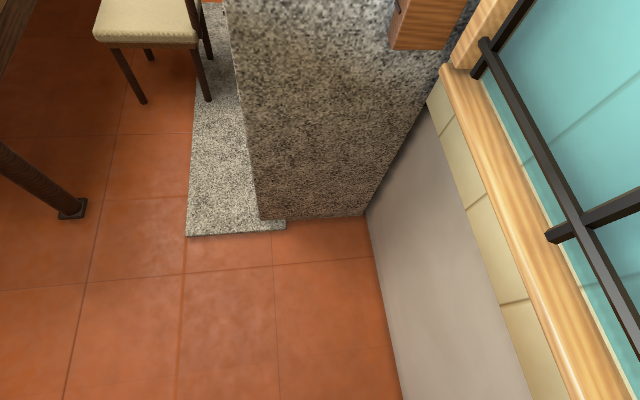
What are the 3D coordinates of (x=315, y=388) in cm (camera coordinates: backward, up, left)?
(-125.3, -76.7, 1.8)

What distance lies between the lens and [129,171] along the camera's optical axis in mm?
1596

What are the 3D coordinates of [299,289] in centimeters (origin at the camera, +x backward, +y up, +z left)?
(-142.2, -41.3, 9.5)

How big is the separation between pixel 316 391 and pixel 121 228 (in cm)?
114.6

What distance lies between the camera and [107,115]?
1736 millimetres

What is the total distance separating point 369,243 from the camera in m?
1.561

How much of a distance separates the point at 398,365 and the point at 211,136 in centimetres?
146.6

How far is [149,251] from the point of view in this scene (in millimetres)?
1426

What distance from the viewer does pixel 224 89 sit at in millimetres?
1876

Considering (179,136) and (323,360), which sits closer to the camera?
(323,360)

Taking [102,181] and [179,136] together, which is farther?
[179,136]

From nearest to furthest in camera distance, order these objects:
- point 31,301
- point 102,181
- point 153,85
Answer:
point 31,301
point 102,181
point 153,85

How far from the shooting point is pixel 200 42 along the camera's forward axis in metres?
2.036

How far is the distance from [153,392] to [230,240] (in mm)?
659

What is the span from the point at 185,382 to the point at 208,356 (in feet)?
0.385

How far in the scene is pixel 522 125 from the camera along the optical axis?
46.0 centimetres

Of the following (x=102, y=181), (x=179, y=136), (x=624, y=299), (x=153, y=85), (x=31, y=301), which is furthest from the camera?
(x=153, y=85)

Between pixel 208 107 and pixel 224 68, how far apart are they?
33.4 centimetres

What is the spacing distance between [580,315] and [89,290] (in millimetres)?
1641

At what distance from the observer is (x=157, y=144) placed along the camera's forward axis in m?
1.687

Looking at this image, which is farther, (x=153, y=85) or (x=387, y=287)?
(x=153, y=85)

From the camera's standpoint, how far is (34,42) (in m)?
1.920

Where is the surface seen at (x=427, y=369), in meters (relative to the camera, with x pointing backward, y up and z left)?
(-1.040, -0.572, -0.363)
